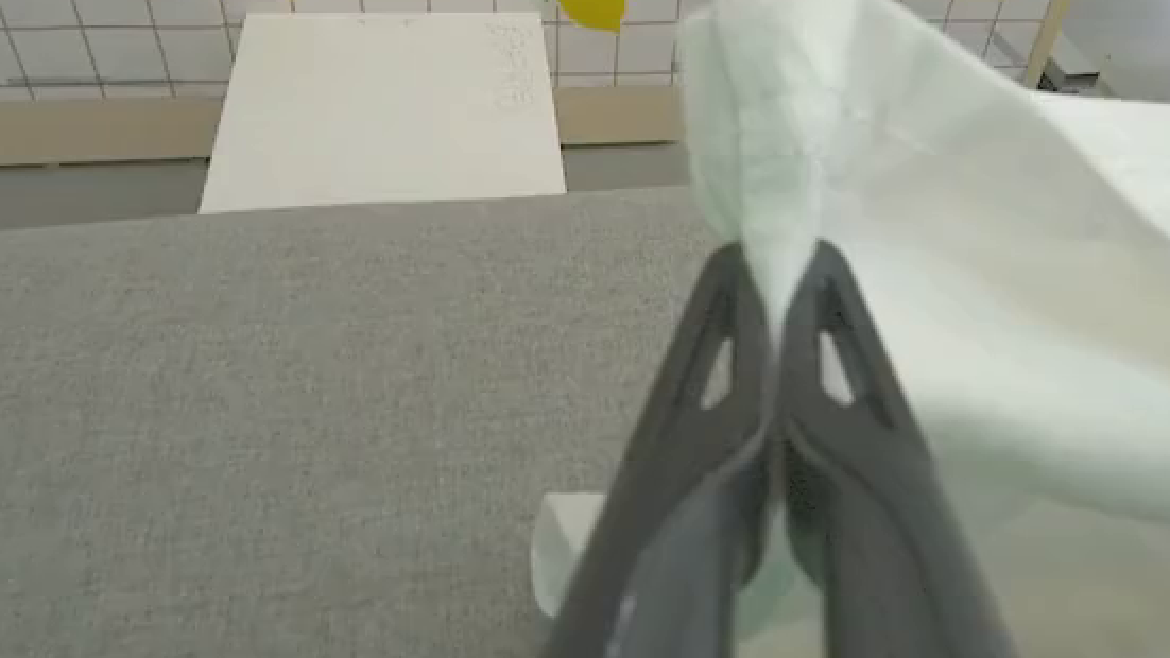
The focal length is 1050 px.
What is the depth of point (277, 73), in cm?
73.0
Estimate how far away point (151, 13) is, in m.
0.755
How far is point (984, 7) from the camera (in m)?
0.911
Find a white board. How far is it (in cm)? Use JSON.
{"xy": [385, 109], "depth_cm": 71.4}
